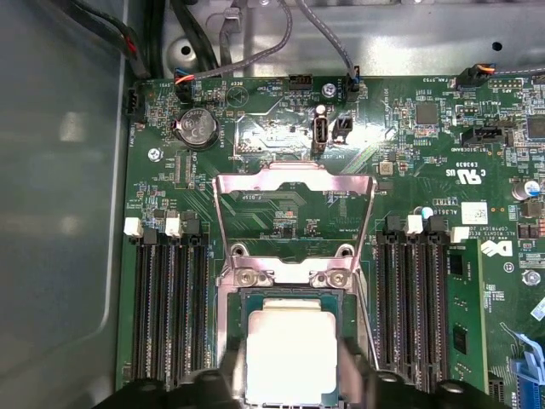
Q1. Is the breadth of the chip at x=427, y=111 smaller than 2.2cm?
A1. yes

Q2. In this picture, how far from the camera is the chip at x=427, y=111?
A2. 18cm

